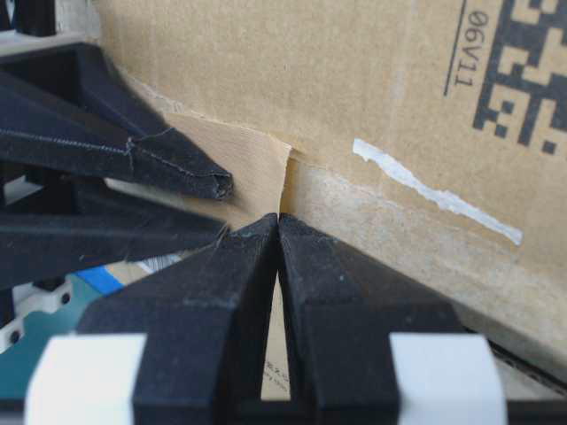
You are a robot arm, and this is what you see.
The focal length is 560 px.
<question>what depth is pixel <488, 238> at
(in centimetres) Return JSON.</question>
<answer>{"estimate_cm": 11}</answer>
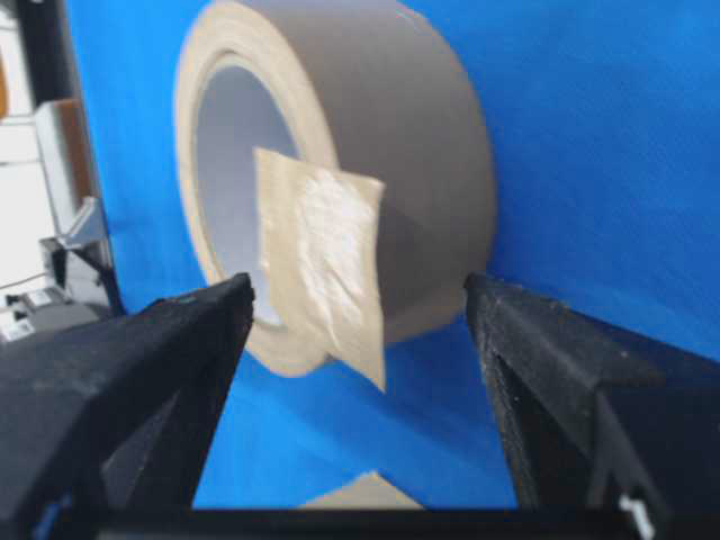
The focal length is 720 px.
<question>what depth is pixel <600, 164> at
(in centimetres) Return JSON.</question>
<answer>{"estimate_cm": 16}</answer>
